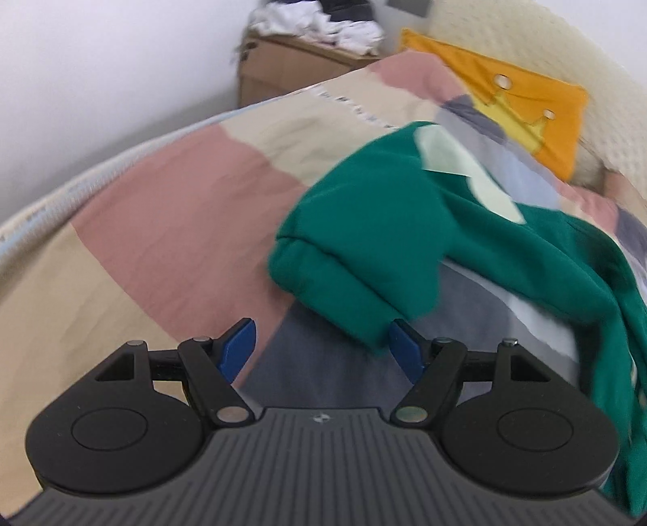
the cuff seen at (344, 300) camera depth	19.2 cm
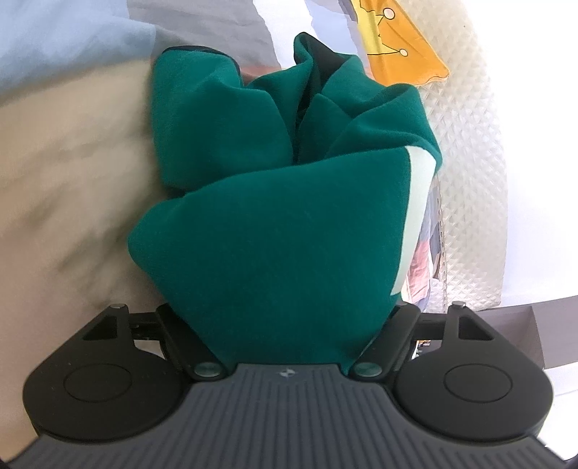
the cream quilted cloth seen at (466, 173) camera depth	98.7 cm
